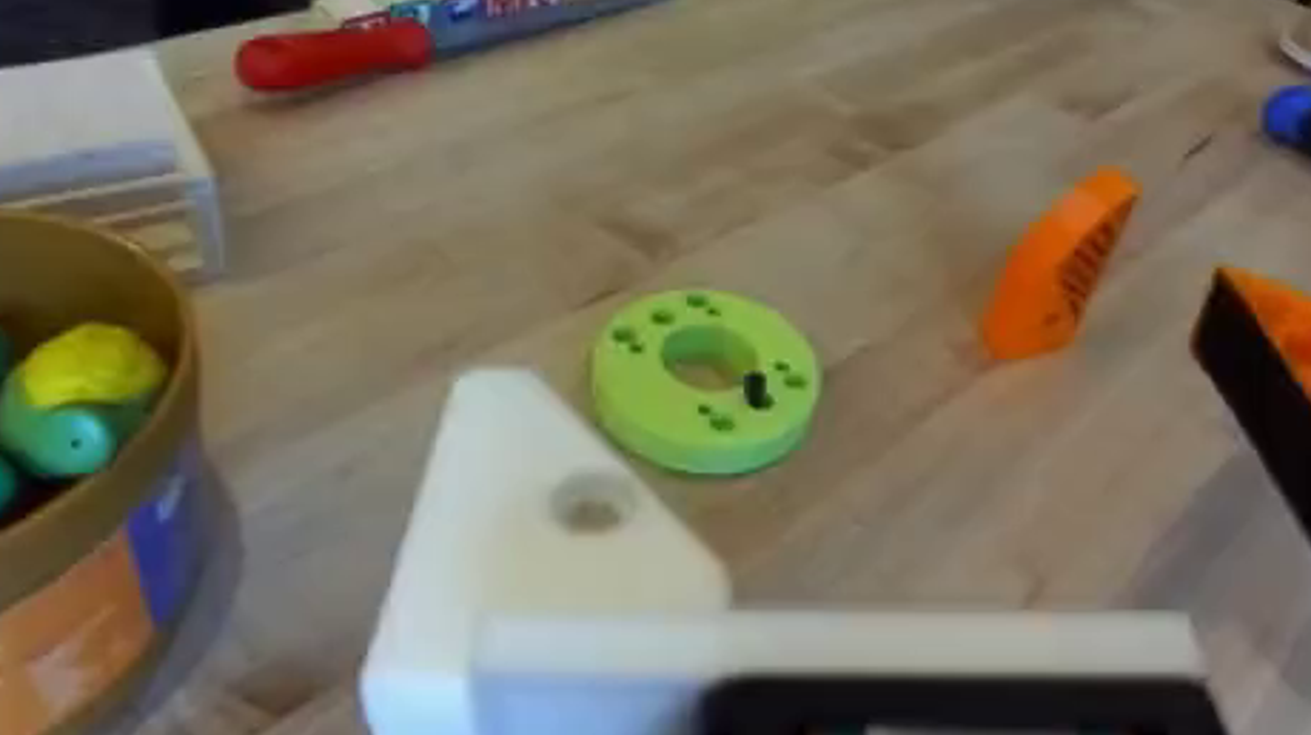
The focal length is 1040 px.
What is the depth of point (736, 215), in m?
0.517
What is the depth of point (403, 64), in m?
0.583
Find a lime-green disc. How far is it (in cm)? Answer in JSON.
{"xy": [705, 360], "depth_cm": 41.9}
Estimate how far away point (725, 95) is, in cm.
61.7
